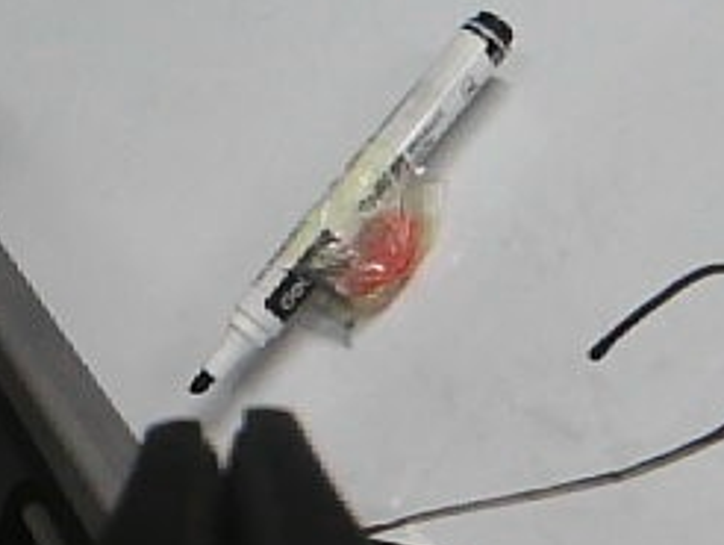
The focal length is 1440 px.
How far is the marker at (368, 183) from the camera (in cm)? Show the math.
Real size ≈ 13.9 cm
Edges: (194, 394), (502, 22)
Apparent size = √((502 − 194)² + (394 − 22)²) = 483 px
Depth = focal length × real size ÷ apparent size = 1440 × 13.9 ÷ 483 = 41.4 cm
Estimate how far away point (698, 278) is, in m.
0.356
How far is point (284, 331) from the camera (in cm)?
42.1
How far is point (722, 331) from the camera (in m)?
0.344
